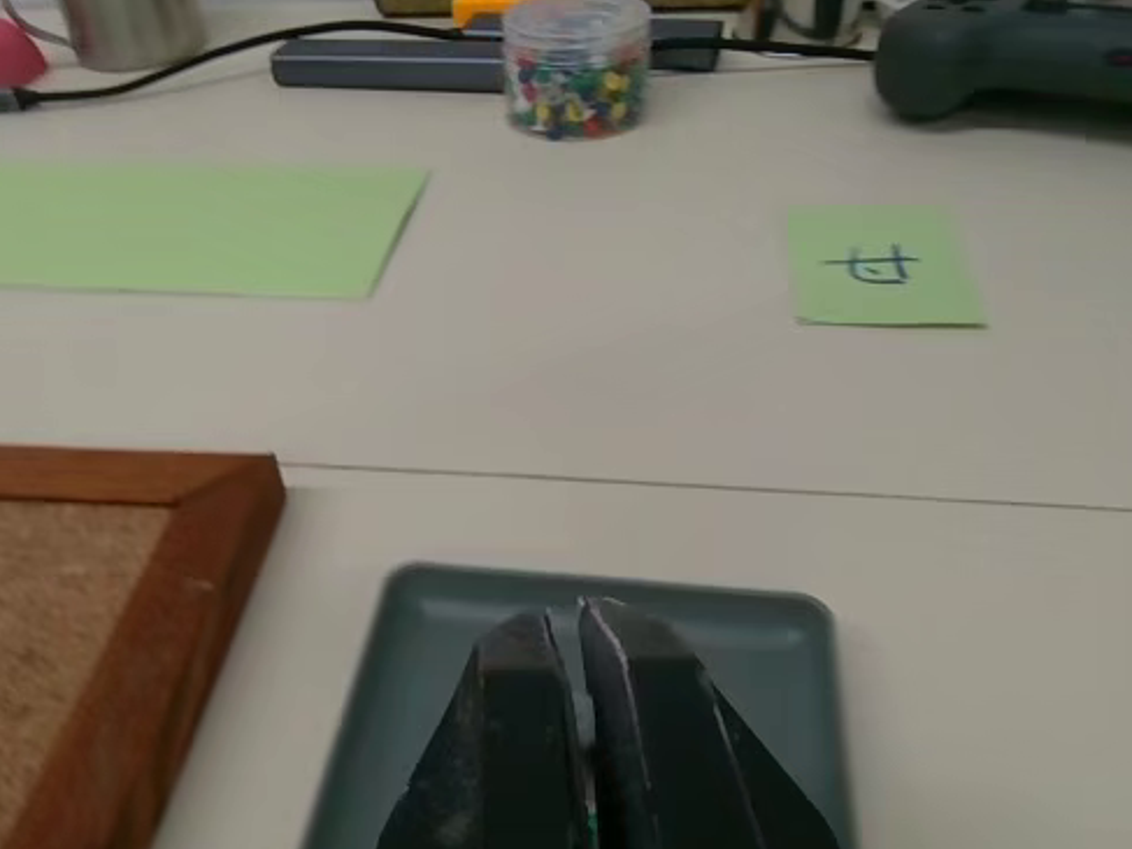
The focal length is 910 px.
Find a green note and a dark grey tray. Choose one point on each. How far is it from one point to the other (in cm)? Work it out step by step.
Green note: pixel (870, 266), depth ≈ 30.2 cm
Dark grey tray: pixel (765, 645), depth ≈ 18.2 cm
Difference in the image plane ≈ 13.5 cm
Depth difference = 30.2 − 18.2 = 12.0 cm
Total distance = √(difference in the image plane² + depth difference²) = √(13.5² + 12.0²) = 18.1 cm
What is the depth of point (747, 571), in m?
0.206
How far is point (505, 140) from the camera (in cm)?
39.0
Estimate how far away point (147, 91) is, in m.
0.455
